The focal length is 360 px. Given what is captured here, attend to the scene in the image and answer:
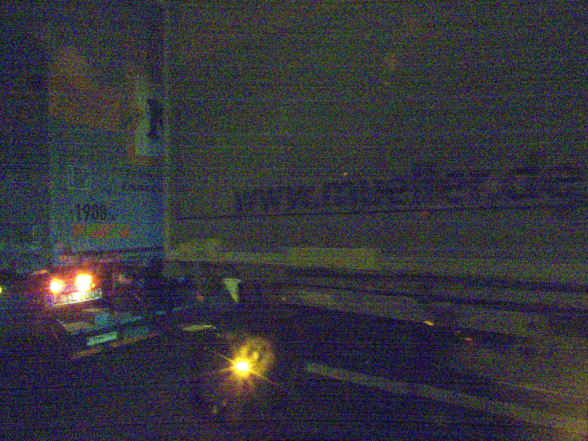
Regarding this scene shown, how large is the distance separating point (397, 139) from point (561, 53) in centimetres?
58

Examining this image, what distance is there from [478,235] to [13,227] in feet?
13.8

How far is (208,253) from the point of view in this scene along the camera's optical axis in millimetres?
2179

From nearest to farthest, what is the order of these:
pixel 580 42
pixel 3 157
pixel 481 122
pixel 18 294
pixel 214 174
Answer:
1. pixel 580 42
2. pixel 481 122
3. pixel 214 174
4. pixel 3 157
5. pixel 18 294

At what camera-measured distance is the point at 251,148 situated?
198 centimetres

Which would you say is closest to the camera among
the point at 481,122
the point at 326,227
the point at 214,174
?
the point at 481,122

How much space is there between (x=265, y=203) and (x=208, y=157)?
1.85 ft

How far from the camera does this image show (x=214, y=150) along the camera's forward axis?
7.10ft

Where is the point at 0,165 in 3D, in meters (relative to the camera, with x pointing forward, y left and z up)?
(3.88, 3.04, 0.54)

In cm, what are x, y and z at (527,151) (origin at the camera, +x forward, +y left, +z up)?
(119, -79, 22)

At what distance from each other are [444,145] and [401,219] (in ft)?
1.02

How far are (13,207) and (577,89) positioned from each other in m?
4.48

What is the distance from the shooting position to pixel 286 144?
1772 millimetres

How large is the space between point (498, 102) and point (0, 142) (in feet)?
15.1

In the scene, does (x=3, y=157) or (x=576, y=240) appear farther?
(x=3, y=157)

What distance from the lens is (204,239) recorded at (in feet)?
7.22

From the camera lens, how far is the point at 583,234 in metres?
1.13

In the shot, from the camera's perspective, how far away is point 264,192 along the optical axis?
188 cm

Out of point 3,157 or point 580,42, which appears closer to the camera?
point 580,42

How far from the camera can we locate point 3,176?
3822 millimetres

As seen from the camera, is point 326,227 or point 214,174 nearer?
point 326,227

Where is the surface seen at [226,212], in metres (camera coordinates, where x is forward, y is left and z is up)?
(2.12, 0.39, 0.04)

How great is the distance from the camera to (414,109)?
1431 millimetres
